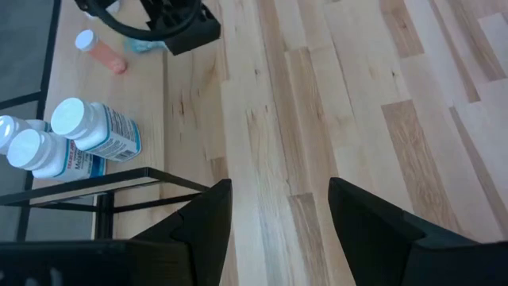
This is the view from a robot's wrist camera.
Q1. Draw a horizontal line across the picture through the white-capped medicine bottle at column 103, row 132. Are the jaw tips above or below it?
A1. Below.

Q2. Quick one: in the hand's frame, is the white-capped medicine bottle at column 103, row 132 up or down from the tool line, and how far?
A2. Down by 2.1 centimetres.

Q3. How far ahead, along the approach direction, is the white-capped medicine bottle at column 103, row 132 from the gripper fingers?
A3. Approx. 15.2 centimetres.

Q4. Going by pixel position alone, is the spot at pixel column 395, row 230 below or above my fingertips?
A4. Below.

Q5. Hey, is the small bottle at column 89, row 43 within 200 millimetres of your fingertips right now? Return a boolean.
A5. False

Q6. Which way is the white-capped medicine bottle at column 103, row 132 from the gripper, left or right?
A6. Left.

